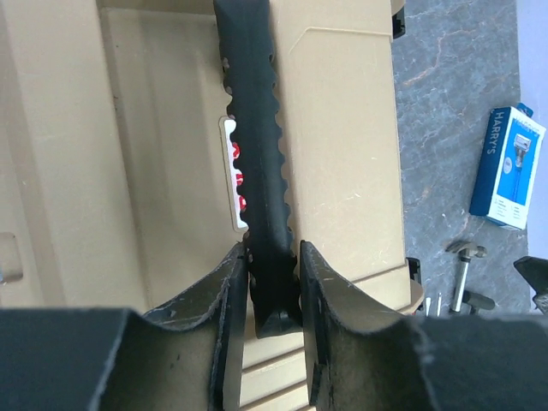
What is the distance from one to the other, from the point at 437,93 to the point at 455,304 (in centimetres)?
35.0

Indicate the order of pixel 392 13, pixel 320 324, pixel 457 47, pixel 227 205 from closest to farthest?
pixel 320 324, pixel 227 205, pixel 392 13, pixel 457 47

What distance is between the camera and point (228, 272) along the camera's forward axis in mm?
106

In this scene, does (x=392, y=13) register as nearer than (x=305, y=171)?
No

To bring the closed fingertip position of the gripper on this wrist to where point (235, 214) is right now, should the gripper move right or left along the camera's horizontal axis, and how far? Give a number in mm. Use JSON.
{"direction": "left", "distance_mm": 20}

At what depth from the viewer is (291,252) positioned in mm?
136

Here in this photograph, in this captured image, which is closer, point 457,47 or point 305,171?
point 305,171

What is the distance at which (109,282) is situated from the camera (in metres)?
0.140

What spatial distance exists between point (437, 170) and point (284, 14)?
447mm

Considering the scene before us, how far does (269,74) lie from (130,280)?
10.4cm

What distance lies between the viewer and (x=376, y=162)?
199 millimetres

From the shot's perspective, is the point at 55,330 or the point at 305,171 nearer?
the point at 55,330

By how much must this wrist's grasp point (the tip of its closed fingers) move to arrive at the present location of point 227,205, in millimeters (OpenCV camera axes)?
(-25, -20, 24)

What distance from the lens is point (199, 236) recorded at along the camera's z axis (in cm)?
16.8

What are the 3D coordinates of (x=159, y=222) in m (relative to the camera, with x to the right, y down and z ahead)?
(-0.056, 0.007, 0.158)

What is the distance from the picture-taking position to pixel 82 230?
0.442 feet

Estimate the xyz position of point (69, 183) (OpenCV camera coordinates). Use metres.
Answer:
(-0.082, -0.009, 0.130)

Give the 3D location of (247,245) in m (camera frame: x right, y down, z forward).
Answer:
(-0.012, 0.015, 0.134)

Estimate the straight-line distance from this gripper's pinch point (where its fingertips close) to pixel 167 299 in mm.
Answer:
59

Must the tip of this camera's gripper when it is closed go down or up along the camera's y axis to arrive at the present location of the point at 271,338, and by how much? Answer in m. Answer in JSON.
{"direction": "down", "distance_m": 0.049}

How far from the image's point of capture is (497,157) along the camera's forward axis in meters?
0.558

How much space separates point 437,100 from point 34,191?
0.550 metres

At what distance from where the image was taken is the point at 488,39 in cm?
57.0

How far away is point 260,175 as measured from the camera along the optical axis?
12.3 centimetres

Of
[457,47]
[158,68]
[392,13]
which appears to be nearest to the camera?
[158,68]

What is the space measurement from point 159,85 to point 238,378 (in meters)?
0.126

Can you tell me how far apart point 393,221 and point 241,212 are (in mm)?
112
